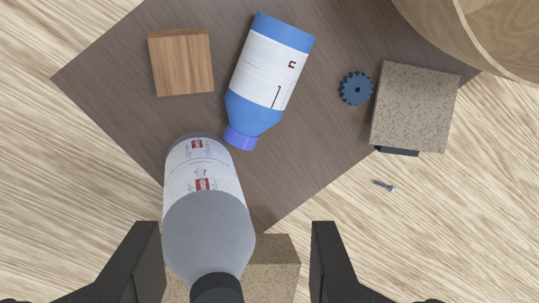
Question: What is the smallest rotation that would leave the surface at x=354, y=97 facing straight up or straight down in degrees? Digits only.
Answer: 0

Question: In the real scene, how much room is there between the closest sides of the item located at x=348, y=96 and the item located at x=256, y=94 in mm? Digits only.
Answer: 54

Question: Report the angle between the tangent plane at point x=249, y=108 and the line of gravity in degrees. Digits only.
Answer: 70

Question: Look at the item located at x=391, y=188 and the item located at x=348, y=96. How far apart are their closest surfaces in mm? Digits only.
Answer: 92

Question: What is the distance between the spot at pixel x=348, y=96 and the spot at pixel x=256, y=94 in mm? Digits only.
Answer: 109

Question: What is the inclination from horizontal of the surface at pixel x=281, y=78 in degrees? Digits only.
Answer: 13

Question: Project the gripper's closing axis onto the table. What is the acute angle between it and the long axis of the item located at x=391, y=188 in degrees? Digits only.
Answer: 27

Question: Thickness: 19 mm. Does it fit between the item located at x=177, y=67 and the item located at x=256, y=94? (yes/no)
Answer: No

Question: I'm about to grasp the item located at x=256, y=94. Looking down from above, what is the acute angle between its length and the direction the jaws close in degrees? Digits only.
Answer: 67

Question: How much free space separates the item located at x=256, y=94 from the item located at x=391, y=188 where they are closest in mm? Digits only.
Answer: 145

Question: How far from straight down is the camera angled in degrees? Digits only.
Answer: 26

